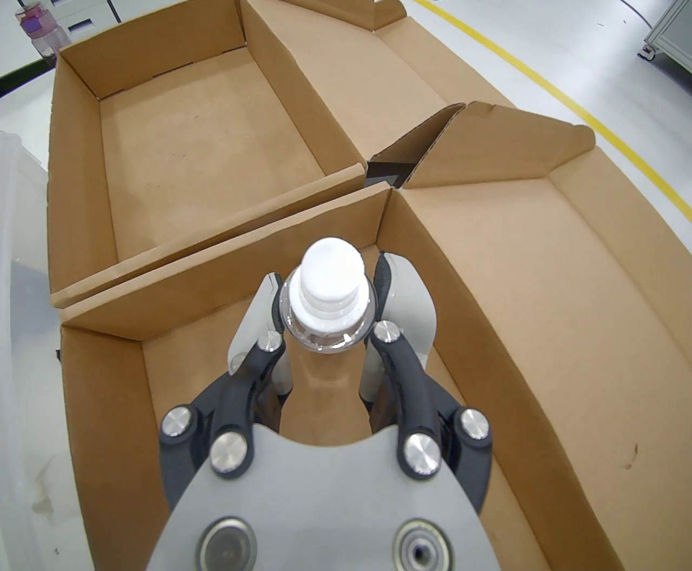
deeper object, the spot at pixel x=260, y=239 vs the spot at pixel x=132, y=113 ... spot at pixel x=132, y=113
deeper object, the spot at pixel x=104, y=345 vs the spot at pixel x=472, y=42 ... spot at pixel x=472, y=42
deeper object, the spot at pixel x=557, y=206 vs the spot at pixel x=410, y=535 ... spot at pixel x=557, y=206
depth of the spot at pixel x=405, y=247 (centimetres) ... 18.0
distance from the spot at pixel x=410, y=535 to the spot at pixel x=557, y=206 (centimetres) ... 28.7
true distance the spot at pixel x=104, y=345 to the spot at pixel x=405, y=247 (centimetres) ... 21.2
